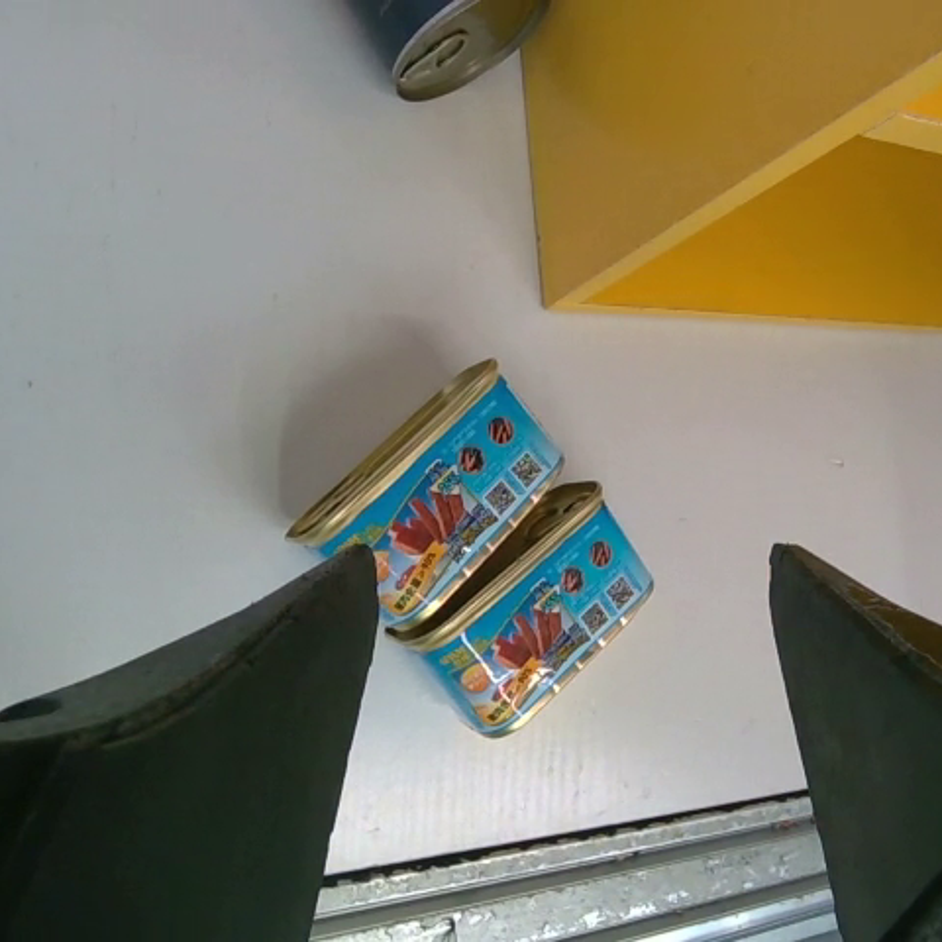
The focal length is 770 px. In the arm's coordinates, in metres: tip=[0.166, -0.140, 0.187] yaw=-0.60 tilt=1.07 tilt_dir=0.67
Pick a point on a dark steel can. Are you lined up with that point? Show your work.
Dark steel can: at (434, 44)
Where the gripper would land if it went straight down: (398, 565)
Error right in the picture ≈ 0.012 m
Error up in the picture ≈ 0.203 m
Picture right, in the arm's axes = (cos(yaw), sin(yaw)) = (cos(-0.60), sin(-0.60)) = (0.825, -0.565)
Picture up, in the arm's axes = (-sin(yaw), cos(yaw)) = (0.565, 0.825)
Move = error right × picture right + error up × picture up = 0.012 × (0.825, -0.565) + 0.203 × (0.565, 0.825) = (0.125, 0.161) m
Target = tip + move = (0.166, -0.140) + (0.125, 0.161) = (0.291, 0.021) m
Length of the move = √(0.125² + 0.161²) = 0.204 m
Lined up (within 0.02 m)? 0.204 ≥ 0.02, so no
